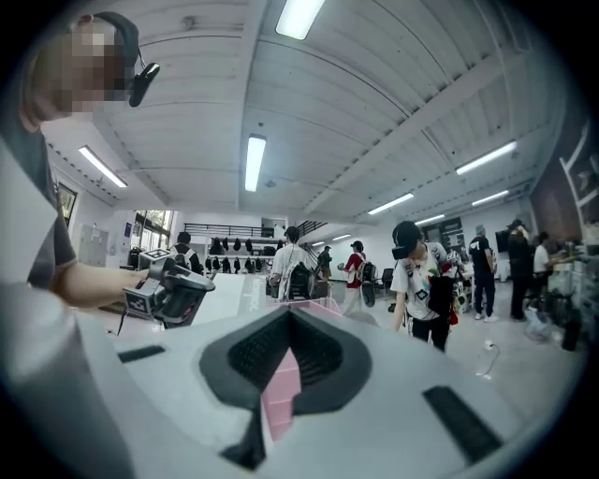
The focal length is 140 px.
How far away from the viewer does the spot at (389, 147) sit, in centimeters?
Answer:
roughly 154.8 centimeters
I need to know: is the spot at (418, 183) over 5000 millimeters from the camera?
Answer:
nope
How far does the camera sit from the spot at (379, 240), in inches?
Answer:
roughly 173.1 inches
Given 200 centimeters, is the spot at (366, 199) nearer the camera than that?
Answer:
nope
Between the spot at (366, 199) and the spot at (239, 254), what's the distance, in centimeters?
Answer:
roughly 348.5 centimeters
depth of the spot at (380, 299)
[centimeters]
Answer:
roughly 364.4 centimeters
